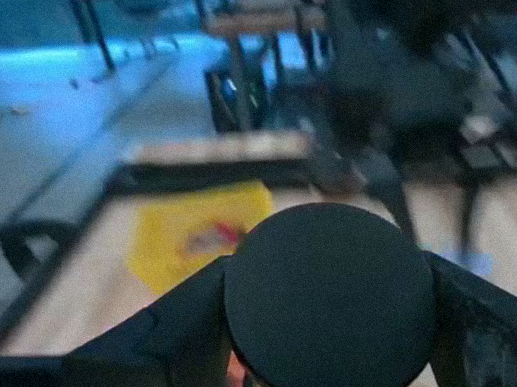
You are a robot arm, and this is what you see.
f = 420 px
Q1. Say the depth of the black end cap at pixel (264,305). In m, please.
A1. roughly 0.09 m

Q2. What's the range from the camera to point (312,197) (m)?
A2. roughly 0.57 m

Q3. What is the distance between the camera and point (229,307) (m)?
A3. roughly 0.09 m

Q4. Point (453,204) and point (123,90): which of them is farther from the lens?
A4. point (123,90)

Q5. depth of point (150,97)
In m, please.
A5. roughly 3.56 m

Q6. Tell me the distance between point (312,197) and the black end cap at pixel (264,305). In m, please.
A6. roughly 0.49 m

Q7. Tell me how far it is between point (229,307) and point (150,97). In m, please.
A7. roughly 3.68 m

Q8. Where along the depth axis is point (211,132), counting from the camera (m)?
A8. roughly 2.83 m

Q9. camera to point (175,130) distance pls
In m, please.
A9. roughly 2.94 m

